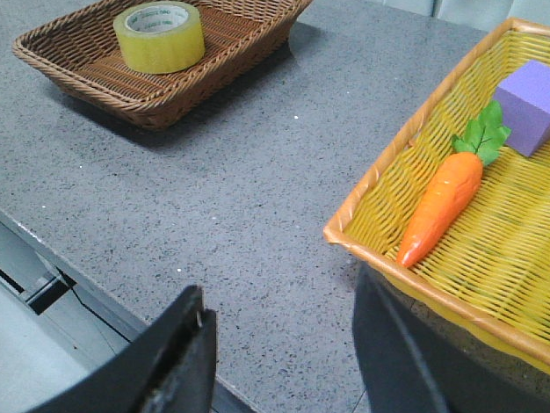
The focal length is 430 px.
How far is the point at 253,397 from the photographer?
0.999 ft

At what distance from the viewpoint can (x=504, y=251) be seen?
373 millimetres

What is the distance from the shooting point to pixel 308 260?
38.0 cm

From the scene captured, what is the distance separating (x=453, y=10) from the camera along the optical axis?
66.7 centimetres

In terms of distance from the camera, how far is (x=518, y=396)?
0.064 m

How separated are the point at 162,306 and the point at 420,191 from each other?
0.816 ft

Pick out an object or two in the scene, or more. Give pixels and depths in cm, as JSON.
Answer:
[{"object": "yellow basket", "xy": [381, 219], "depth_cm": 36.0}, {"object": "toy carrot", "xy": [443, 201], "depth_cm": 37.2}]

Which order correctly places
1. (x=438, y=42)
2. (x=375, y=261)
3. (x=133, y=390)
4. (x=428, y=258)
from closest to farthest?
(x=133, y=390)
(x=375, y=261)
(x=428, y=258)
(x=438, y=42)

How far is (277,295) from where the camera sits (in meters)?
0.357

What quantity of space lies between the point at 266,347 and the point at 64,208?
0.245 metres

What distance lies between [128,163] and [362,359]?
419 mm

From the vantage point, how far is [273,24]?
0.536 m

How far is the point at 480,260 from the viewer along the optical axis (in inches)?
14.48

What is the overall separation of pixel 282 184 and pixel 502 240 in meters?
0.206

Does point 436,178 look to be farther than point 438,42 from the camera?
No

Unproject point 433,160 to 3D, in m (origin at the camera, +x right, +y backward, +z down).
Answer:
(0.154, -0.420, -0.045)

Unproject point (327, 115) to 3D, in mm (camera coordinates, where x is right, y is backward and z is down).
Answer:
(63, -520, -110)

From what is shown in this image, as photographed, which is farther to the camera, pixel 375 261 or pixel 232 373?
pixel 232 373
